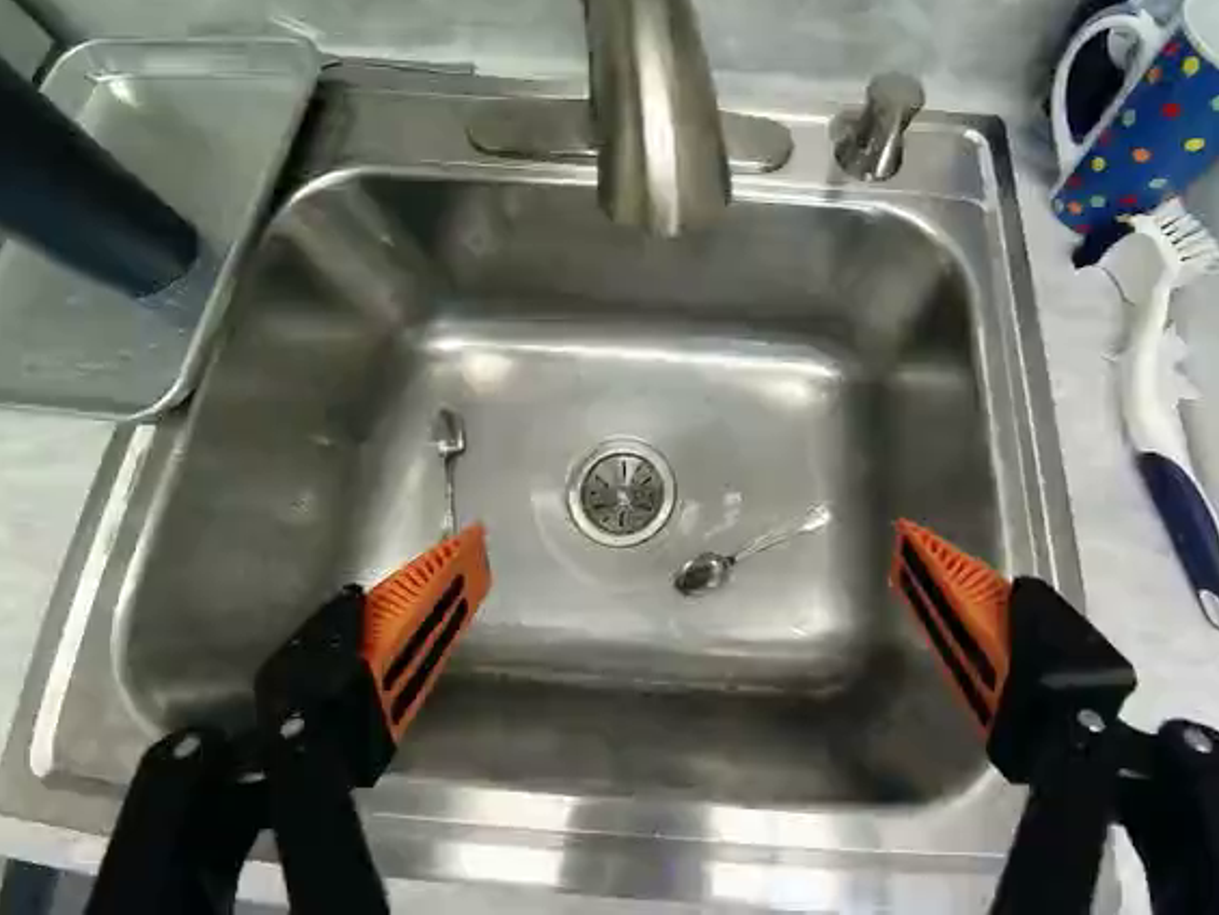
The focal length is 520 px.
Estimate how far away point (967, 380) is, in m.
0.376
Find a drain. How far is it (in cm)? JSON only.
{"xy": [620, 495], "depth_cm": 54.5}
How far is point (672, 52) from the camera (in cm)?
17.6
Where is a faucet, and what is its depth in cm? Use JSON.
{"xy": [648, 74], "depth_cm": 17.5}
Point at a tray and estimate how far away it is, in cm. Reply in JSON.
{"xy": [225, 106], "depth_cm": 42.0}
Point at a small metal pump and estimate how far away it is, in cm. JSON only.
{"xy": [881, 126], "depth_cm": 37.6}
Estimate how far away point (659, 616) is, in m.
0.499
